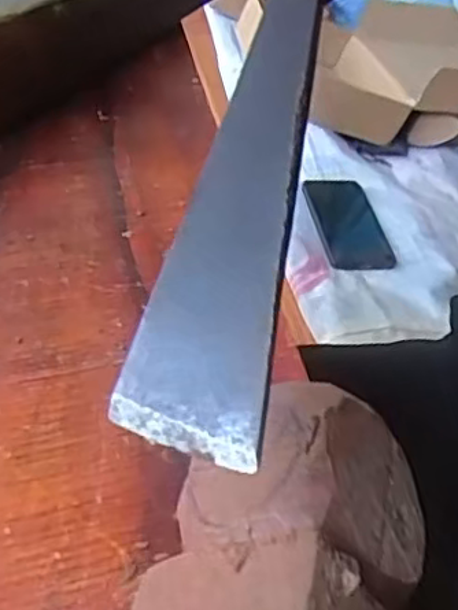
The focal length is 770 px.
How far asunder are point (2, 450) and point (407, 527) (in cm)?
10.3

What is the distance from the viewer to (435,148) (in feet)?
3.990

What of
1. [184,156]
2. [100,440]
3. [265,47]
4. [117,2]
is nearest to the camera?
[265,47]

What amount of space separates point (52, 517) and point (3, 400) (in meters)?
0.040

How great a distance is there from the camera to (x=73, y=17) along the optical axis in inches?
12.68

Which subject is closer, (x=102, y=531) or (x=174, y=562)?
(x=174, y=562)

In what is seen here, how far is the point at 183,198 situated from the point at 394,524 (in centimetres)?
16.8

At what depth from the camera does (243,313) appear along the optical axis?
0.419 ft

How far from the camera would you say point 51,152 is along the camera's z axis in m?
0.305

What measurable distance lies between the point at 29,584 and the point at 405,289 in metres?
0.745

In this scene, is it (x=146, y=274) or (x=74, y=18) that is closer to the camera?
(x=146, y=274)

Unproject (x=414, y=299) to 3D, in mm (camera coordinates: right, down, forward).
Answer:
(201, -7, 859)

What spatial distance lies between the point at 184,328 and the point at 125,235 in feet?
0.479

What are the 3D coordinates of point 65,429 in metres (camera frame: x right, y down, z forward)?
(-0.044, 0.034, 0.206)

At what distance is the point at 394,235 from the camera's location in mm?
966

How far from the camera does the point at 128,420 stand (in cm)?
12.7

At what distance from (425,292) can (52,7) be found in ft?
2.092

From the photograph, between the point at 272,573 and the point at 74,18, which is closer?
the point at 272,573

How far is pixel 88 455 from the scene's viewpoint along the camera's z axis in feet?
0.659

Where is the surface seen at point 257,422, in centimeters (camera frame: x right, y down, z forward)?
(0.4, 1.8, 11.9)

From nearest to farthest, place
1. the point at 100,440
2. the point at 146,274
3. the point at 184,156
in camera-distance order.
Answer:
the point at 100,440 < the point at 146,274 < the point at 184,156

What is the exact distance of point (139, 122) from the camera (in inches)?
13.07

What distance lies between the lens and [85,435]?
0.205 metres
